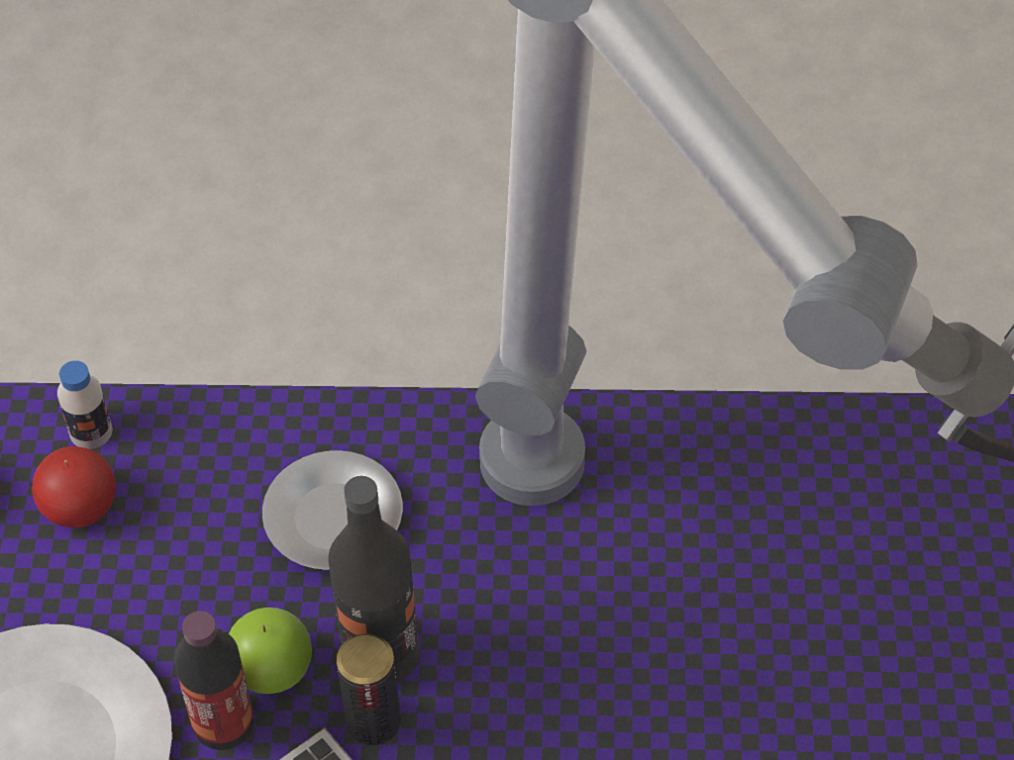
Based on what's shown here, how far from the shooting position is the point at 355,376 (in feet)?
11.473

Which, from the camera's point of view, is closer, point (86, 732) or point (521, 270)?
point (521, 270)

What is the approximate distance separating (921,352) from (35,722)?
949 mm

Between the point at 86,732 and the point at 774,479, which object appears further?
the point at 774,479

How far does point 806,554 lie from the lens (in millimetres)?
2329

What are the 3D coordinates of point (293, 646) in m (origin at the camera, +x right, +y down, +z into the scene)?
(-0.206, 0.257, 2.200)

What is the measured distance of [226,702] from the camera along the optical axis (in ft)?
7.018

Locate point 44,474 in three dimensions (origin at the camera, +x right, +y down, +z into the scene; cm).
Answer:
(-47.0, 9.6, 231.5)

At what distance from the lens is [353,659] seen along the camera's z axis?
2.115m

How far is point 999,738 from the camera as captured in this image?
86.84 inches

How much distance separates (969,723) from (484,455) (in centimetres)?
55.7

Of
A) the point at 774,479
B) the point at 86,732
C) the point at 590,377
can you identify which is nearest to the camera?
the point at 86,732

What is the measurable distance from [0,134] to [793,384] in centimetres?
138.3

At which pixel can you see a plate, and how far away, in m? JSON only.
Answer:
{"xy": [319, 504], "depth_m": 2.369}

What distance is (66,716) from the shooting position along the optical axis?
2.230 m

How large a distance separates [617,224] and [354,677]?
1.675m

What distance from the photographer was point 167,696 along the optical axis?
2.246 m

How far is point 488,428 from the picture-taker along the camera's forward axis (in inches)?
93.81
